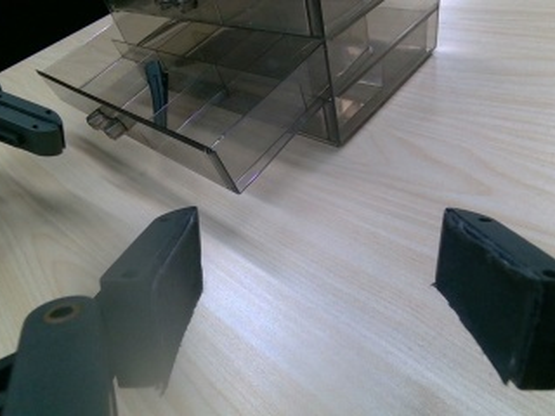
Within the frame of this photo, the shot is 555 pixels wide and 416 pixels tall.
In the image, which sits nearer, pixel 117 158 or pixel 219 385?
pixel 219 385

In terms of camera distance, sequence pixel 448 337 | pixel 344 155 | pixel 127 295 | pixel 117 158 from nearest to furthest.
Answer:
1. pixel 127 295
2. pixel 448 337
3. pixel 344 155
4. pixel 117 158

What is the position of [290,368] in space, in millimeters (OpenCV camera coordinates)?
(5, 66, 155)

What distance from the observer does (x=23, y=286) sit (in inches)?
8.87

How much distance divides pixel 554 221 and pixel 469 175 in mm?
45

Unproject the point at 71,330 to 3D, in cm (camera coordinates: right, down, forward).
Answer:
(-3.3, 1.9, 6.0)

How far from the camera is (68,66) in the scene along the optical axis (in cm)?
30.8

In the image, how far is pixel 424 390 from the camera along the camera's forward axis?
5.42 inches

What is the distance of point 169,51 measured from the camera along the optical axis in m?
0.298

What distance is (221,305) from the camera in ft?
0.600

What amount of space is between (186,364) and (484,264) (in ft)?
0.443

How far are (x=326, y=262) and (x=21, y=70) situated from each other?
0.529m

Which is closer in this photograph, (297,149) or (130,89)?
(297,149)

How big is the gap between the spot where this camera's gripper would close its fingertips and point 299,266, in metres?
0.079

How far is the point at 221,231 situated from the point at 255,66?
108 millimetres

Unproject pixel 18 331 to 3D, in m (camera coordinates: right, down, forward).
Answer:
(-0.138, 0.066, 0.202)

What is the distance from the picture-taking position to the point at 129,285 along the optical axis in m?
0.067

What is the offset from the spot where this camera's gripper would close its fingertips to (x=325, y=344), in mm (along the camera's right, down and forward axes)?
(9, 51, 46)

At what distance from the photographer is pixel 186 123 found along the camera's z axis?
0.995 feet

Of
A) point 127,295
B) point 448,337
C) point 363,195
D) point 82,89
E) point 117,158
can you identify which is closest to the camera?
point 127,295

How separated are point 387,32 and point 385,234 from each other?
12.9cm

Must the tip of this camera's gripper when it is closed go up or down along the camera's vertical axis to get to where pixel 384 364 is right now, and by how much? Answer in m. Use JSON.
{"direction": "down", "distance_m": 0.055}

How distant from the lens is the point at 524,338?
6.9 centimetres

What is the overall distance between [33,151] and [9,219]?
83 mm

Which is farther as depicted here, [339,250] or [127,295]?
[339,250]

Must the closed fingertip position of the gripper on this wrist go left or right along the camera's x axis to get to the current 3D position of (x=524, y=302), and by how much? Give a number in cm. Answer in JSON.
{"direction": "right", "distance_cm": 3.4}

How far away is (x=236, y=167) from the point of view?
18.3 cm
